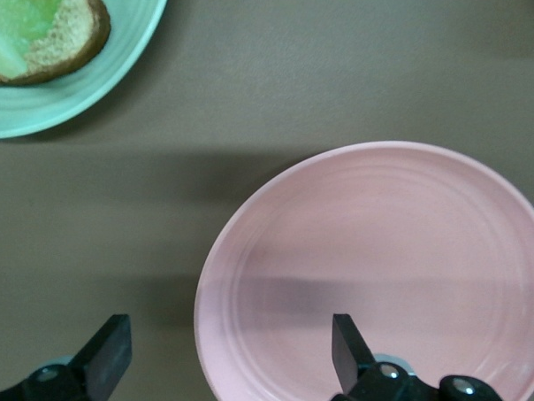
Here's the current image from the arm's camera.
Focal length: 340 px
> What is the remaining forward travel for the fingers to reach the pale green plate located at (2,112), in inches?
0.7 inches forward.
> What is the remaining forward travel for the fingers to reach the pink plate located at (403,236), in inches?
1.4 inches forward.
> What's the left-right and up-down distance between where the gripper is pointing and the pale green plate located at (2,112), in inches?
Move 4.7 inches left and 4.0 inches up.
> Where's the pink plate located at (403,236) relative to the claw, left or right?
Right, as far as I can tell.
